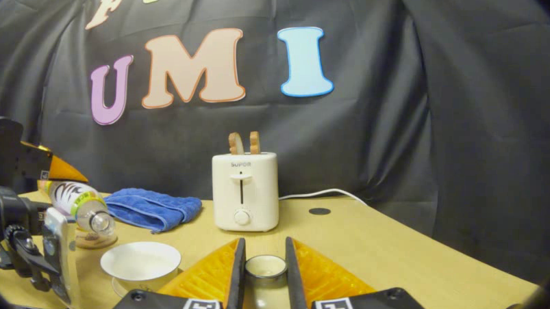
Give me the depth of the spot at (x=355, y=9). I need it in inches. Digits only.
26.1

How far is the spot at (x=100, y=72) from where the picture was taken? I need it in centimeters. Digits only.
64.7

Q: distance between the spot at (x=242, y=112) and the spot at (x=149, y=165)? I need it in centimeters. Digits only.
39.9

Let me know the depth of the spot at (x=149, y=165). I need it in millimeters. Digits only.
702

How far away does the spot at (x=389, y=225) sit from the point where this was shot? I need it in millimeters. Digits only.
394

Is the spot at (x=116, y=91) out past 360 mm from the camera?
Yes

